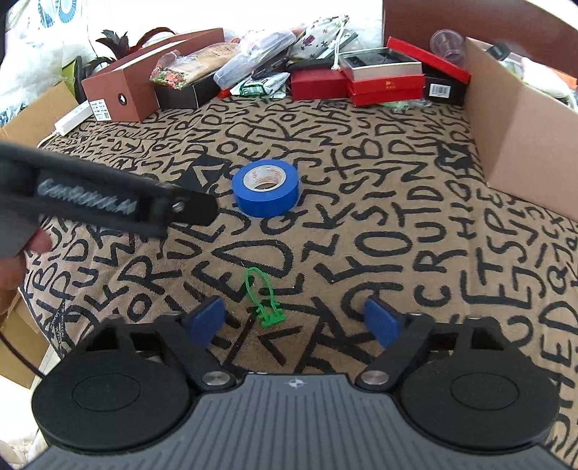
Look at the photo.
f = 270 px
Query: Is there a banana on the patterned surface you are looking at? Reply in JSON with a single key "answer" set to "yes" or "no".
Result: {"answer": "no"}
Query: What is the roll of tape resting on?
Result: The roll of tape is resting on a surface covered with a black squiggly pattern.
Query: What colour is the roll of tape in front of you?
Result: The roll of tape is blue.
Query: Which object, the surface at (415, 124) or the small green plastic clip near (263, 300), has more distance to the camera? Return JSON.
Result: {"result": "surface at (415, 124)"}
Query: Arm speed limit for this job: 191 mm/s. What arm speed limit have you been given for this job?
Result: The arm speed limit for this job is 191 mm/s.
